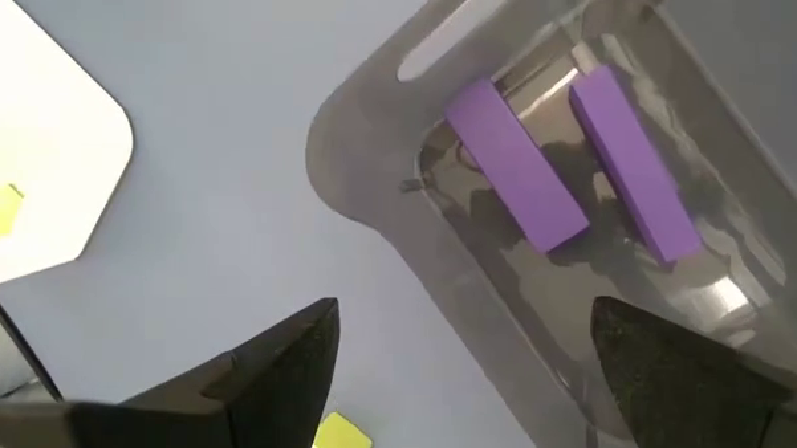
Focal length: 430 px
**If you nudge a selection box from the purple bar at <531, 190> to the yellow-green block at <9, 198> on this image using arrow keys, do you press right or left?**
left

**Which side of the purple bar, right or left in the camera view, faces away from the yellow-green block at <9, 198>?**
right

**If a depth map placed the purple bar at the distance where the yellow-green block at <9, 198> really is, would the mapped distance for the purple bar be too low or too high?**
too high

